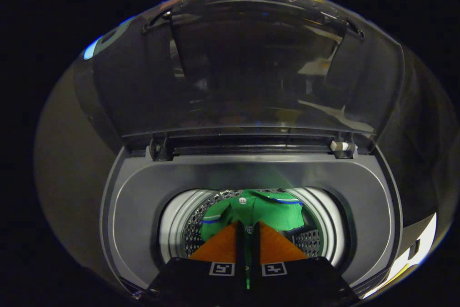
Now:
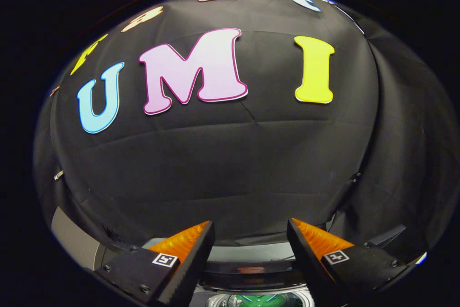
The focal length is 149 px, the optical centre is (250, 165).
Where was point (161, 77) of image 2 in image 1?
out of view
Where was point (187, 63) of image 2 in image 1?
out of view
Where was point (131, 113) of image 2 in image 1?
out of view
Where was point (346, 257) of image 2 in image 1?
on the gripper
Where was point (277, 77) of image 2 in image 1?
out of view
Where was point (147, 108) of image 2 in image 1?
out of view
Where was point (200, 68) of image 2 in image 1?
out of view
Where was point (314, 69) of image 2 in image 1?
out of view
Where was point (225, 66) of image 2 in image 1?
out of view
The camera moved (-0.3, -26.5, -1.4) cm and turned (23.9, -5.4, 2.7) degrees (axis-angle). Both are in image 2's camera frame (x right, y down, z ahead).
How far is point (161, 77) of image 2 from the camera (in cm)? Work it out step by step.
In image 1: out of view, so can't triangulate
Depth ≈ 33.5 cm
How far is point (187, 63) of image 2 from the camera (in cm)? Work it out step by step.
In image 1: out of view, so can't triangulate
Depth ≈ 32.6 cm
